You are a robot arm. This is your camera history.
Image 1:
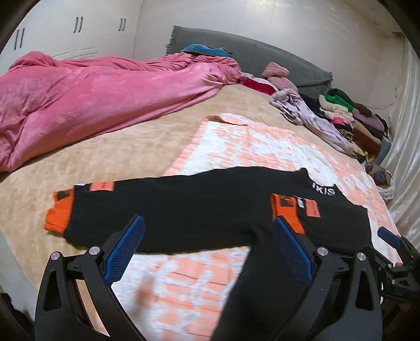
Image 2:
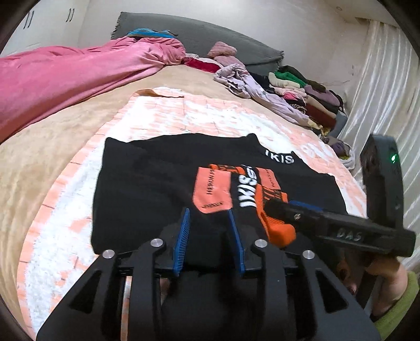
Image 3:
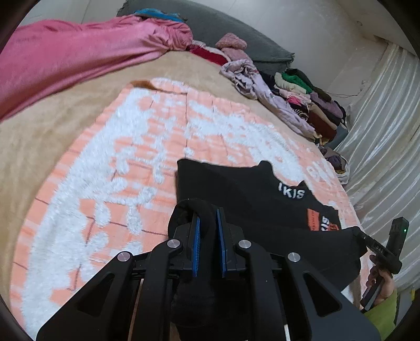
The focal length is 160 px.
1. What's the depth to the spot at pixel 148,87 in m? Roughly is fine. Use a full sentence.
The spot at pixel 148,87 is at a depth of 0.33 meters.
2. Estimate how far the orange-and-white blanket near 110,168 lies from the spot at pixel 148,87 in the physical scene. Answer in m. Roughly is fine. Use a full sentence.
A string stretched from the spot at pixel 148,87 to the orange-and-white blanket near 110,168 would measure 0.27 meters.
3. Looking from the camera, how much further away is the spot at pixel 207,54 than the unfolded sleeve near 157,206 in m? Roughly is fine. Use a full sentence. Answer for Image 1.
From the camera, the spot at pixel 207,54 is more distant than the unfolded sleeve near 157,206 by 1.19 meters.
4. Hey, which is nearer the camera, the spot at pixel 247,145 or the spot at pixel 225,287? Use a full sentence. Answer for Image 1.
The nearer to the camera, of the spot at pixel 247,145 and the spot at pixel 225,287, is the spot at pixel 225,287.
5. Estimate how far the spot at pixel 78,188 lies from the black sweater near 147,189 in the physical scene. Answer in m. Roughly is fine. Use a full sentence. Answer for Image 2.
The distance separating the black sweater near 147,189 and the spot at pixel 78,188 is roughly 0.09 meters.
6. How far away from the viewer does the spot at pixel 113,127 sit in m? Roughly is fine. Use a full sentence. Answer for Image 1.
The spot at pixel 113,127 has a depth from the camera of 0.39 meters.
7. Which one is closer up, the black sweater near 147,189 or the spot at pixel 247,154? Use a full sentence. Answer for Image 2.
Of the black sweater near 147,189 and the spot at pixel 247,154, the lower depth value goes to the black sweater near 147,189.
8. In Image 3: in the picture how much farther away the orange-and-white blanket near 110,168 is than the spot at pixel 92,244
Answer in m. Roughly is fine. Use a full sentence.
The depth offset of the orange-and-white blanket near 110,168 relative to the spot at pixel 92,244 is 0.06 meters.
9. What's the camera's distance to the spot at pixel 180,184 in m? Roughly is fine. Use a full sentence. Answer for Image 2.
The camera's distance to the spot at pixel 180,184 comes out to 0.18 meters.
